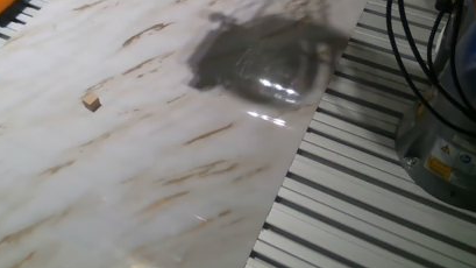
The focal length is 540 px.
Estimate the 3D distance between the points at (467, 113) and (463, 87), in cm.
3.2
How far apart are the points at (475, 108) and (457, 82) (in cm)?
4.0
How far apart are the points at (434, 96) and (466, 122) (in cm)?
5.5
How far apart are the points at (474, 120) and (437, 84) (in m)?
0.067
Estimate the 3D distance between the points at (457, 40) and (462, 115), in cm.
9.9
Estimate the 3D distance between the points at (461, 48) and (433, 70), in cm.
5.1
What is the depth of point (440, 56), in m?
0.722
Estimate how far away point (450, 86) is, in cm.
68.9
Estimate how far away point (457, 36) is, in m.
0.703
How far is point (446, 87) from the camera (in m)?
0.695
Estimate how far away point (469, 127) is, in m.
0.681
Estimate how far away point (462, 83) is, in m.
0.679
